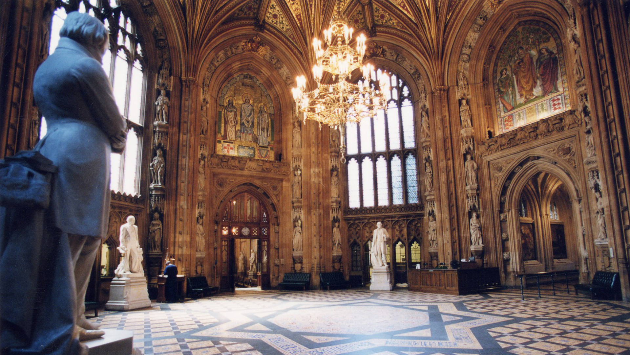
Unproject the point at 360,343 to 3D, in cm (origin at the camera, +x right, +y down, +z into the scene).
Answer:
(76, 277, 654)

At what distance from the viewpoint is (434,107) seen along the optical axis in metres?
19.5

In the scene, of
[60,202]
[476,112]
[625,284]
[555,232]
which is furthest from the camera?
[555,232]

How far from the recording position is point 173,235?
15695mm

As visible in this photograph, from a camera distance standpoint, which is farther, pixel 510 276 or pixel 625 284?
pixel 510 276

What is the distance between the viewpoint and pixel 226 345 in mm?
6574

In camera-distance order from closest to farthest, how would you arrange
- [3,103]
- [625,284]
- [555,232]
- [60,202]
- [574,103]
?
[60,202]
[3,103]
[625,284]
[574,103]
[555,232]

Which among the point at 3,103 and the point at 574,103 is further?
the point at 574,103

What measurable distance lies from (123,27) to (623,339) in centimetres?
1770

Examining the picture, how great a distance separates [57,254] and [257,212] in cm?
1758

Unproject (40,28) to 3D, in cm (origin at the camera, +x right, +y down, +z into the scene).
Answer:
(-705, -382, 1009)

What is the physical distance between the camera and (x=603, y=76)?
12.4 metres

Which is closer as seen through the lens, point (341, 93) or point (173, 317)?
point (173, 317)

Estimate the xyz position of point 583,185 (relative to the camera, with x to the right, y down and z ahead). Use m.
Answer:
(9.58, 0.30, 14.03)

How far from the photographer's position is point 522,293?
466 inches

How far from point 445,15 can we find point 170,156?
46.8 ft

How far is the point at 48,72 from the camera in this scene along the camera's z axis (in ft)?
8.55

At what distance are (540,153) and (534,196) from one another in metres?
6.70

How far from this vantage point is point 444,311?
10.2 metres

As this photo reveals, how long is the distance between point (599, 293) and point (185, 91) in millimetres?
16703

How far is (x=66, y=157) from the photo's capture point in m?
2.50

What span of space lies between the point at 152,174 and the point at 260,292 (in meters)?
6.77

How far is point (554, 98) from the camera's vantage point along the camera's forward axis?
1597 cm
